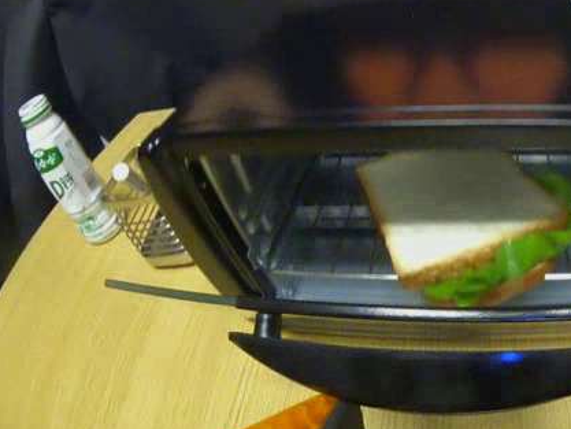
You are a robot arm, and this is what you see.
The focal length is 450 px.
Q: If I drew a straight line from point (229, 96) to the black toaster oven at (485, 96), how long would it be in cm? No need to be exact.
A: I'd say 12 cm.
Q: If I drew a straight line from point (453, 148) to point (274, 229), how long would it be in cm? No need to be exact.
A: I'd say 16 cm.
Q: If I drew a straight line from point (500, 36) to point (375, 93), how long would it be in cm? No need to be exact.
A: I'd say 9 cm.
